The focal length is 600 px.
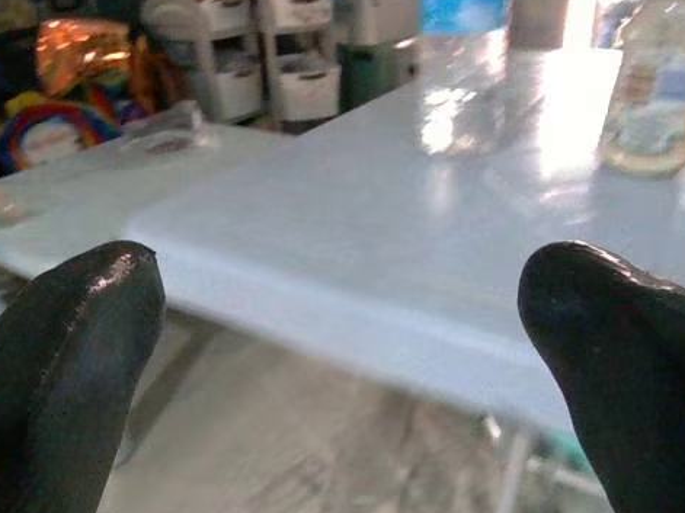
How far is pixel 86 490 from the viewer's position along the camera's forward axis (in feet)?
0.244

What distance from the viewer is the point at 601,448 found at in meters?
0.085

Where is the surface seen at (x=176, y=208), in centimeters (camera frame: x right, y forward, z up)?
(-11.4, 40.0, 3.3)

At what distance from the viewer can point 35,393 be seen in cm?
6.2

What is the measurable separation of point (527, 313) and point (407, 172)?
35.8 centimetres

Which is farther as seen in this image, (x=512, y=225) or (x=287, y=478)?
(x=287, y=478)

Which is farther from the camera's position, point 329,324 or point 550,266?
point 329,324

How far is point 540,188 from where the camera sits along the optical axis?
415 mm

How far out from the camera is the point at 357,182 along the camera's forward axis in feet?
1.435

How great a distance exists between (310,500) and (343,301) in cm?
89.5

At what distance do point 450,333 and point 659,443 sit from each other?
0.195 m

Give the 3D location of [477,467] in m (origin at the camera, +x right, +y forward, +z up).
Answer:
(0.252, 1.132, -0.393)

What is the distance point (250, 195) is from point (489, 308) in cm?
20.4

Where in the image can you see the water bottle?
(464, 13)

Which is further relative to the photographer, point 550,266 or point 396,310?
point 396,310

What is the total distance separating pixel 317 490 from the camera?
1098 millimetres

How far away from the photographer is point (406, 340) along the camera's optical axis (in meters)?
0.278

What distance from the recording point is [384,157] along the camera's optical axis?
1.591 ft
